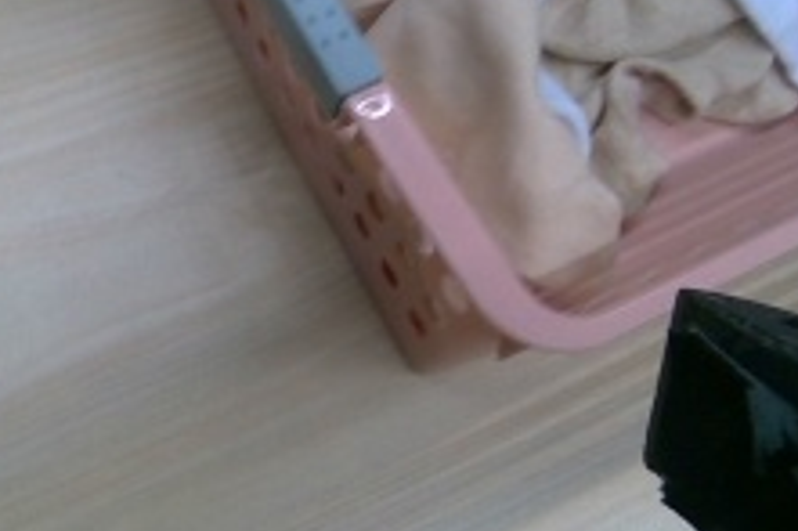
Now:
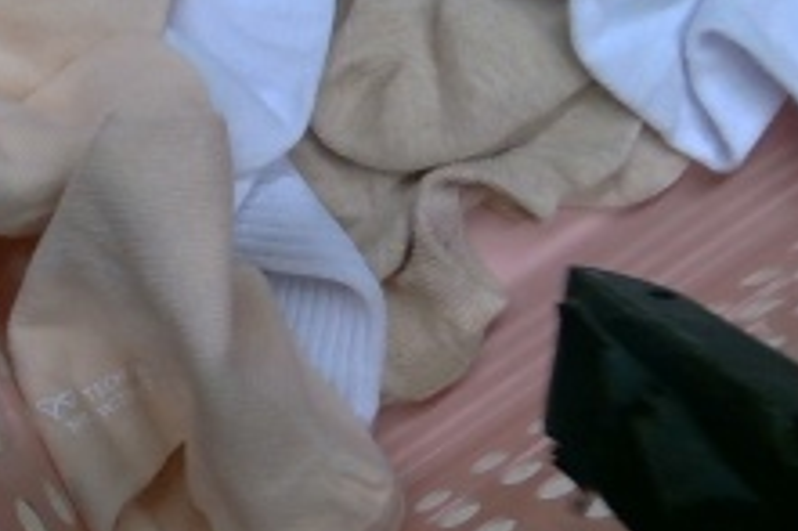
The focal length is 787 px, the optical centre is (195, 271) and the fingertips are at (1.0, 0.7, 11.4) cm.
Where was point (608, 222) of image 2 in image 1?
[740, 135]
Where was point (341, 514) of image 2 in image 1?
[596, 220]
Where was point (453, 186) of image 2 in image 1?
[637, 74]
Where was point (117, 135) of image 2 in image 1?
out of view
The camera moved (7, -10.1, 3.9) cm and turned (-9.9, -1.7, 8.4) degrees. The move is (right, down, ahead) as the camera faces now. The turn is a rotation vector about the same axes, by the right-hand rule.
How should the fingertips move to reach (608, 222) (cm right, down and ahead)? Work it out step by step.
Match in image 1: (740, 135)
Lens distortion: small
With the camera's turn undone = (740, 135) rotated by (9.9, 1.7, -8.4) degrees = (769, -103)
Parallax in y = -103 − 222 = -325 px
Pixels from centre = -103 − 271 = -374 px
Depth = (focal length × move down − pixels from centre × move ahead) / parallax = (787 × (-10.1) − (-374) × 3.9) / (-325) = (-7948.7 − (-1458.6)) / (-325) = -6490.1 / (-325) = 20.0 cm
Right of the camera = (x − centre x) × depth / focal length = (608 − 195) × 20.0 / 787 = 10.5 cm
Down from the camera = (y − centre y) × depth / focal length = (222 − 271) × 20.0 / 787 = -1.2 cm
From the fingertips = (right, down, depth) − fingertips = (10.5, -1.2, 20.0) − (1.0, 0.7, 11.4) = (9.5, -1.9, 8.6) cm
Between the fingers? no
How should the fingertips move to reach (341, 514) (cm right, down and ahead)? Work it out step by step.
Match in image 1: (596, 220)
Lens distortion: small
With the camera's turn undone = (596, 220) rotated by (9.9, 1.7, -8.4) degrees = (617, 15)
Parallax in y = 15 − 514 = -499 px
Pixels from centre = 15 − 271 = -256 px
Depth = (focal length × move down − pixels from centre × move ahead) / parallax = (787 × (-10.1) − (-256) × 3.9) / (-499) = (-7948.7 − (-998.4)) / (-499) = -6950.3 / (-499) = 13.9 cm
Right of the camera = (x − centre x) × depth / focal length = (341 − 195) × 13.9 / 787 = 2.6 cm
Down from the camera = (y − centre y) × depth / focal length = (514 − 271) × 13.9 / 787 = 4.3 cm
From the fingertips = (right, down, depth) − fingertips = (2.6, 4.3, 13.9) − (1.0, 0.7, 11.4) = (1.6, 3.6, 2.5) cm
Between the fingers? no
